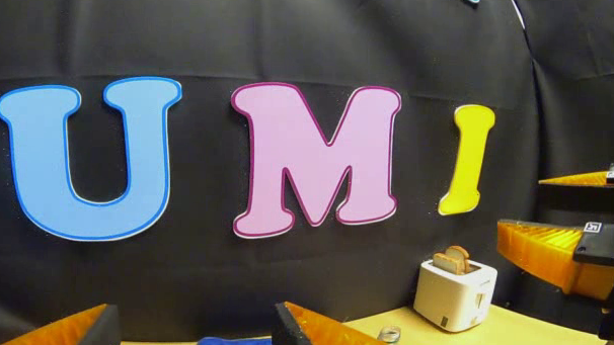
Q1. what is distance of the spot at (258, 4) to the camera
A: 33.9 cm
B: 142.1 cm
C: 54.6 cm
D: 88.1 cm
A1. C

Q2. What distance is the spot at (370, 115) from the camera at?
A: 25.6 cm
B: 40.5 cm
C: 101.0 cm
D: 64.0 cm
A2. D

Q3. what is distance between the spot at (349, 59) and the spot at (291, 88)
A: 7.8 cm
B: 15.5 cm
A3. B

Q4. what depth is the spot at (349, 59) at
A: 102.1 cm
B: 166.8 cm
C: 62.5 cm
D: 38.3 cm
A4. C

Q5. Range to the spot at (291, 88)?
A: 35.0 cm
B: 57.3 cm
A5. B

